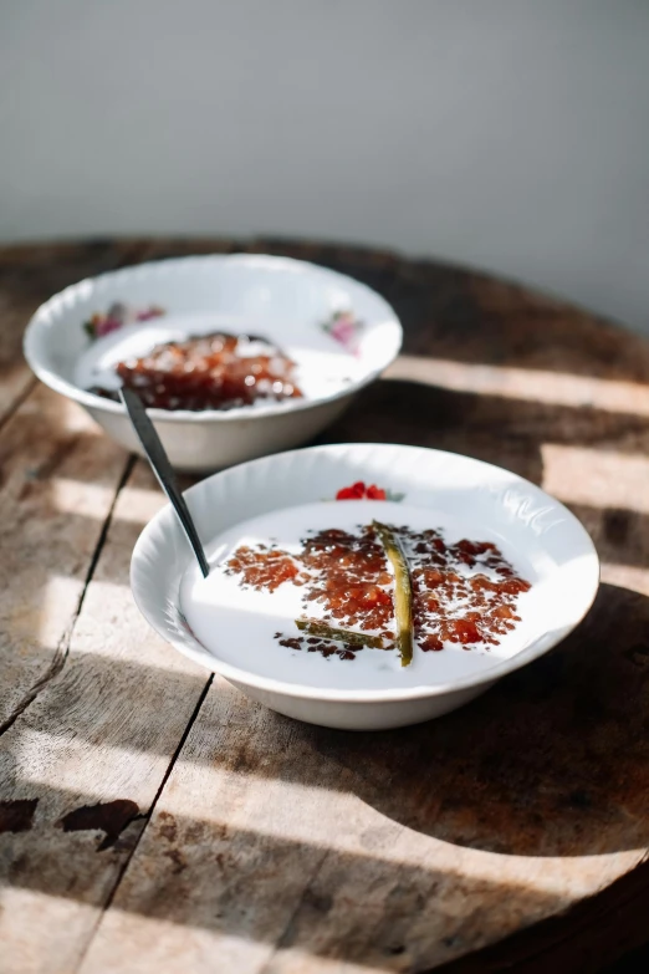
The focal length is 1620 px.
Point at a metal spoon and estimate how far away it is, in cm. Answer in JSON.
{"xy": [162, 472], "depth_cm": 64.6}
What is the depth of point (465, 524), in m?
0.64
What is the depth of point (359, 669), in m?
0.56
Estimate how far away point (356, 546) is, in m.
0.62
